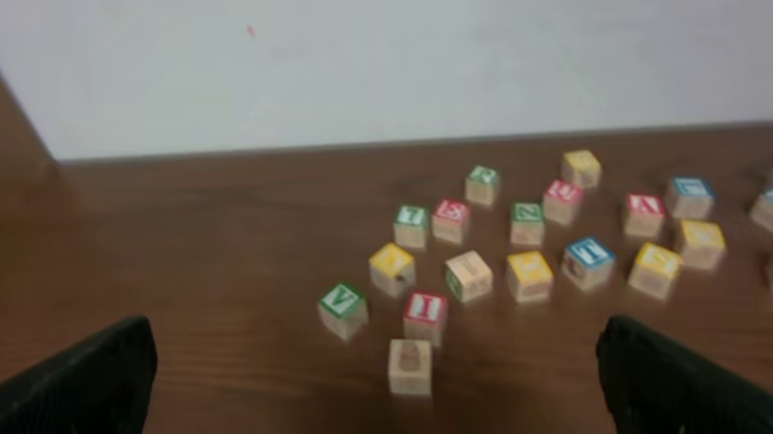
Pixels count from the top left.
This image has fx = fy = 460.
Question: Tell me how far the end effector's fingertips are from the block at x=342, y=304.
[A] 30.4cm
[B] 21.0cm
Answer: A

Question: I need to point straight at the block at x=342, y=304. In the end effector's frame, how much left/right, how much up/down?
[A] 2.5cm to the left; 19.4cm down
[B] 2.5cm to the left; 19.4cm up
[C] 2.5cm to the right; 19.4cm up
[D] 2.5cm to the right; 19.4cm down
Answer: A

